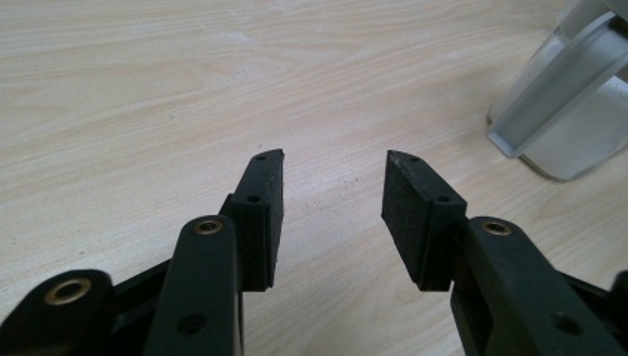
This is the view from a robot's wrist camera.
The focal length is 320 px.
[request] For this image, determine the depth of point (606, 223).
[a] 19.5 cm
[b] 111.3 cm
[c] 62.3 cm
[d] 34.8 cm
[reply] a
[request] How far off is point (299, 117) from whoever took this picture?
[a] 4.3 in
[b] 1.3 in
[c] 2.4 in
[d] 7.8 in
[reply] d
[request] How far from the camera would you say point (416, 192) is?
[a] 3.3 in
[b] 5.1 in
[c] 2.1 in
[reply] a
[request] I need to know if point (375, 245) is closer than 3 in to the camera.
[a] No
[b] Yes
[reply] a
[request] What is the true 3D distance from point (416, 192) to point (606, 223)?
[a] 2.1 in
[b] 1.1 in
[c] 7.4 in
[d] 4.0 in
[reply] c
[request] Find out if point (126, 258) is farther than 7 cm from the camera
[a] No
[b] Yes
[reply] b
